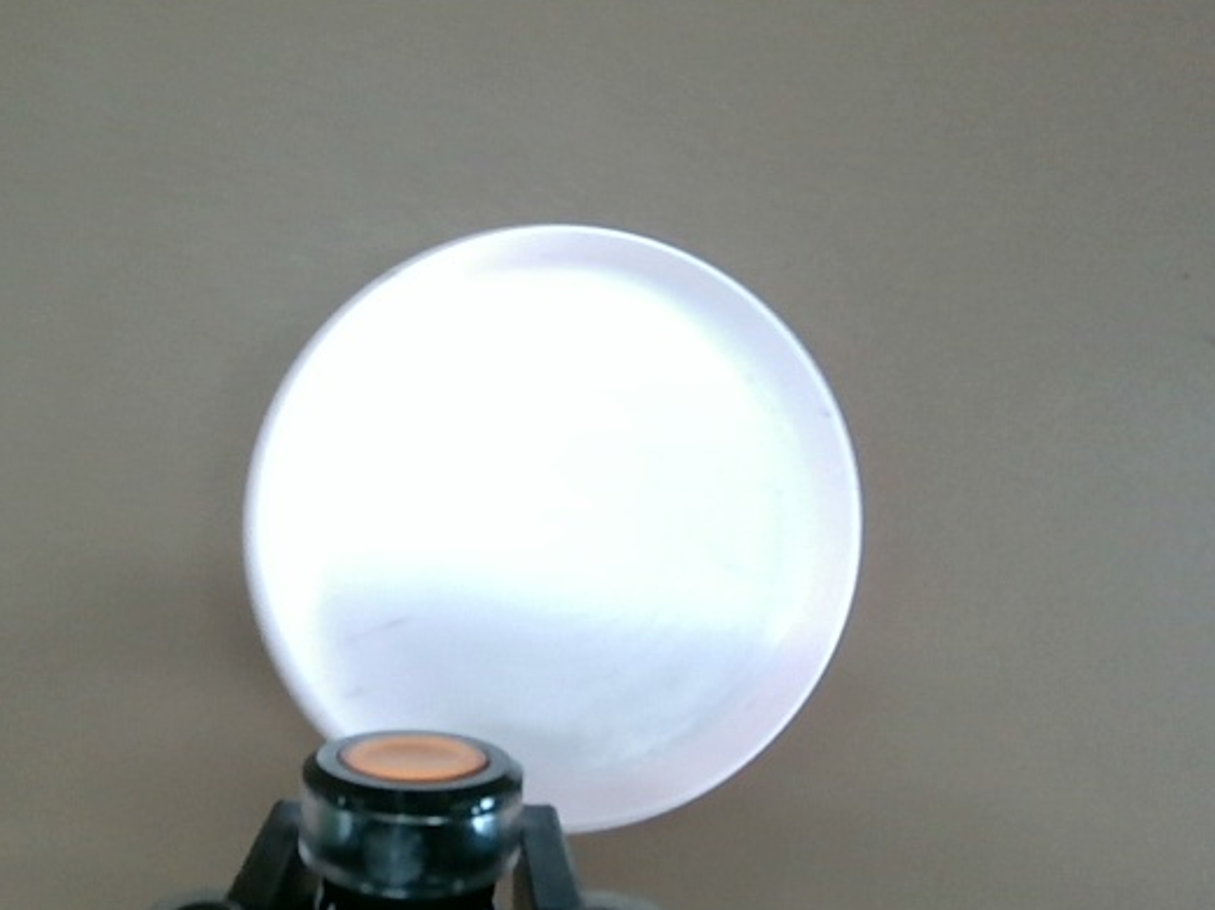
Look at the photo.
If I flick the orange switch sideways toward whichever left-or-right border of the image is closest, does it go right or left? -> left
Of two statements, 'the orange switch is left of the centre' and 'the orange switch is right of the centre', which is true, the first or the second? -> the first
